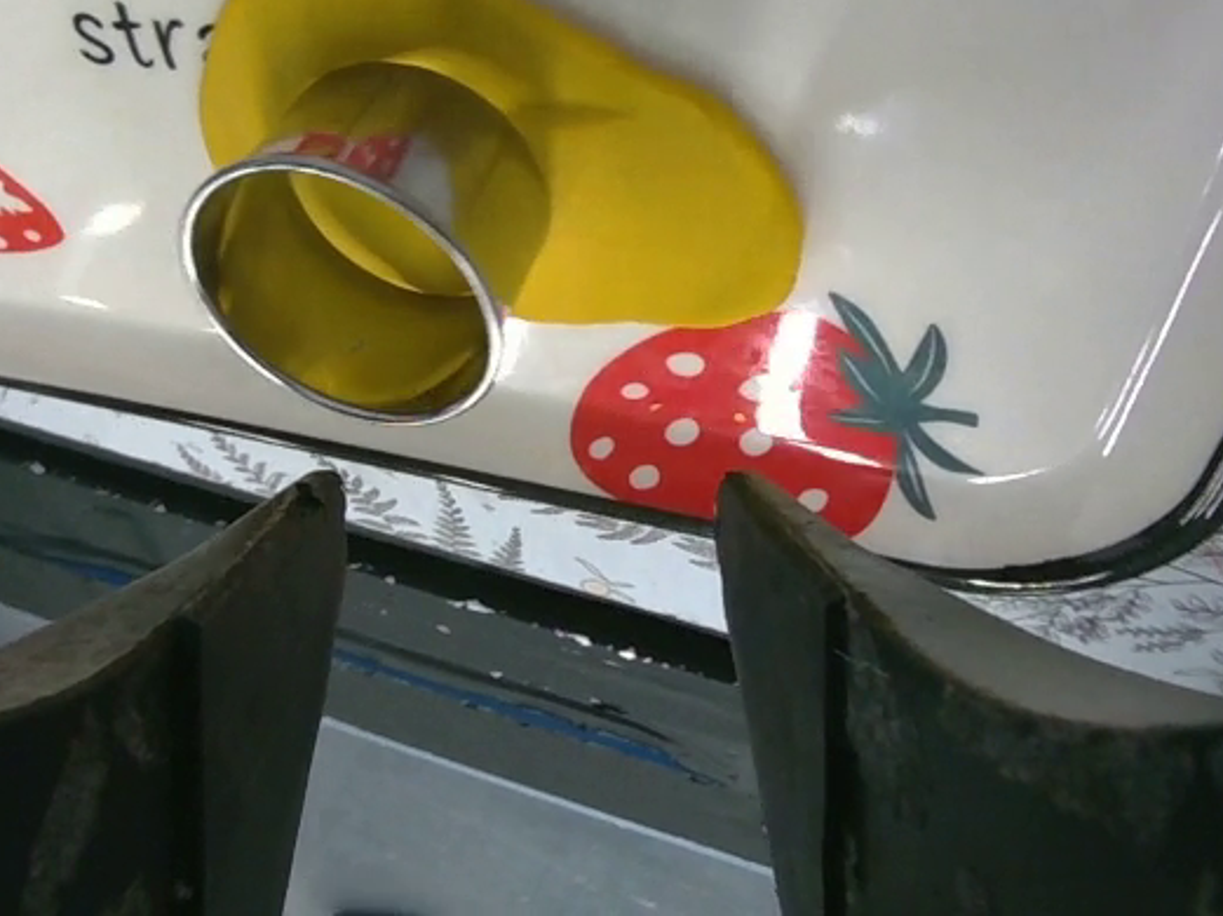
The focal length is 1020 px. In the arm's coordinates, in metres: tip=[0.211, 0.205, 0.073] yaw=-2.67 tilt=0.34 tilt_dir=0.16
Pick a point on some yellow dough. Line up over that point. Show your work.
Yellow dough: at (674, 217)
Where the gripper would land: (640, 236)
Error right in the image ≈ 0.005 m
Error up in the image ≈ 0.006 m
Image right, in the arm's axes = (cos(yaw), sin(yaw)) = (cos(-2.67), sin(-2.67)) = (-0.891, -0.454)
Image up, in the arm's axes = (-sin(yaw), cos(yaw)) = (0.454, -0.891)
Move = error right × image right + error up × image up = 0.005 × (-0.891, -0.454) + 0.006 × (0.454, -0.891) = (-0.002, -0.008) m
Target = tip + move = (0.211, 0.205) + (-0.002, -0.008) = (0.209, 0.197) m
Length of the move = √((-0.002)² + (-0.008)²) = 0.008 m
Lined up before the move (within 0.02 m)? 0.008 < 0.02, so yes
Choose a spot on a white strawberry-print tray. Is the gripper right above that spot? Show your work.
White strawberry-print tray: at (1069, 17)
Where the gripper would land: (640, 236)
Error right in the image ≈ 0.059 m
Error up in the image ≈ 0.051 m
Image right, in the arm's axes = (cos(yaw), sin(yaw)) = (cos(-2.67), sin(-2.67)) = (-0.891, -0.454)
Image up, in the arm's axes = (-sin(yaw), cos(yaw)) = (0.454, -0.891)
Move = error right × image right + error up × image up = 0.059 × (-0.891, -0.454) + 0.051 × (0.454, -0.891) = (-0.029, -0.072) m
Target = tip + move = (0.211, 0.205) + (-0.029, -0.072) = (0.182, 0.133) m
Length of the move = √((-0.029)² + (-0.072)²) = 0.078 m
Lined up (within 0.02 m)? 0.078 ≥ 0.02, so no
